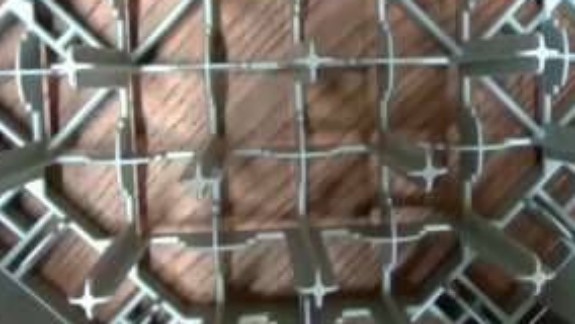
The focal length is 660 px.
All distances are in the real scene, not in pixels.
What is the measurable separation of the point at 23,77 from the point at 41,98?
1.2cm

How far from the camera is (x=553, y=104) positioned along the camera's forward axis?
0.29 meters

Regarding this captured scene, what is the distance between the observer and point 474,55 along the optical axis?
0.862 feet

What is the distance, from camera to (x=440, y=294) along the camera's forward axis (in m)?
0.30

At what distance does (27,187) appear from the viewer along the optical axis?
285 mm

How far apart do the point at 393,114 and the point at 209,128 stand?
0.272 feet

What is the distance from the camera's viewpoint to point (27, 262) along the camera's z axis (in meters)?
0.29

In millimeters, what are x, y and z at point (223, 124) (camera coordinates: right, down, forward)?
(-28, -17, 294)

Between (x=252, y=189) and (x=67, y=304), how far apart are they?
9.7cm

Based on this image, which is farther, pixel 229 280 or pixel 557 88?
pixel 229 280

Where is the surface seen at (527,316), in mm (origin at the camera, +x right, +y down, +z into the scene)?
(110, 71, 299)

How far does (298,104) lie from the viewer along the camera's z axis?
0.29 m

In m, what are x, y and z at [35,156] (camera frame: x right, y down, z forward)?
(-0.102, -0.002, 0.269)

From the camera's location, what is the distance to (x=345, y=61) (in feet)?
0.93

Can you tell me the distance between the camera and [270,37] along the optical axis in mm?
289

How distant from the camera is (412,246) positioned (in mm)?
303

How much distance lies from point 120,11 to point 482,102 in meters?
0.16

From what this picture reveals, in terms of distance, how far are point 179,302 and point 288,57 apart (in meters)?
0.12

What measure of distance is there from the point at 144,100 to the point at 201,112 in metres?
0.03
